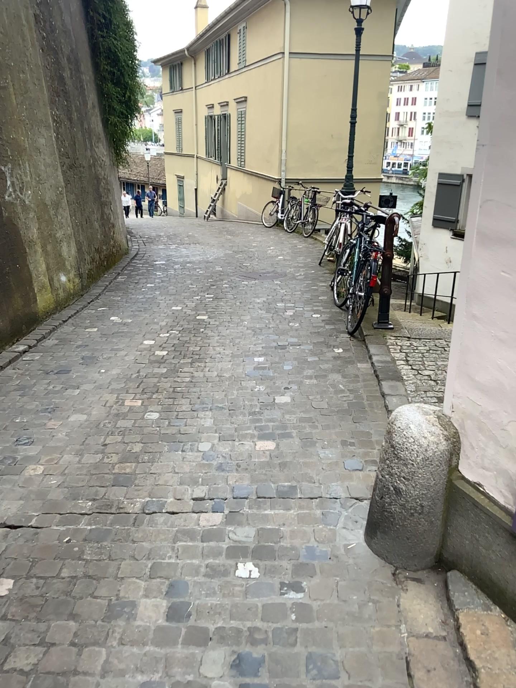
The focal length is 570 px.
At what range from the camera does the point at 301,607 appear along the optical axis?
189cm

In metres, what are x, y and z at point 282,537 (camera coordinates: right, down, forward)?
(0.10, 0.79, 2.23)

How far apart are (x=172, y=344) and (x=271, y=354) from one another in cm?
88

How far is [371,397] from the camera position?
11.5ft

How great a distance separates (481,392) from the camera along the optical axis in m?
1.83

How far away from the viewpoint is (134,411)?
342 centimetres

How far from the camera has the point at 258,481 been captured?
2.62 meters

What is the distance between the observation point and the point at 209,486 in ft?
8.50

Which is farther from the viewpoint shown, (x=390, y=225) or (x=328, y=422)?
(x=390, y=225)

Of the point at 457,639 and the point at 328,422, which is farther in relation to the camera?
the point at 328,422

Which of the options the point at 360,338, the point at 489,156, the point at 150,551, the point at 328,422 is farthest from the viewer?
the point at 360,338

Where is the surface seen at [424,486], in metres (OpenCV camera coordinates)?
(0.58, 0.52, 1.97)

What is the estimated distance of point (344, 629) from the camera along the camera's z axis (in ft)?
5.89

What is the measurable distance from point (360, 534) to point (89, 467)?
1.34 metres

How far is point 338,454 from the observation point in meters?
2.84

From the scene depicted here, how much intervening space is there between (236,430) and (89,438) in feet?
2.62

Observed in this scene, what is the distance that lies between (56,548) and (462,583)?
1.50 metres

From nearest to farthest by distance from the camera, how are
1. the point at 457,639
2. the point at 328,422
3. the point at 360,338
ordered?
the point at 457,639
the point at 328,422
the point at 360,338

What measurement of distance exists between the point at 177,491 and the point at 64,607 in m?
0.74

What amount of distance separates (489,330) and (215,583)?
1.26m

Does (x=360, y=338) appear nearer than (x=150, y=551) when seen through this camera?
No

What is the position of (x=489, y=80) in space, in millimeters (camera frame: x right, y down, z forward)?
(674, -742, 1655)

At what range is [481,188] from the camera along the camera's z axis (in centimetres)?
170
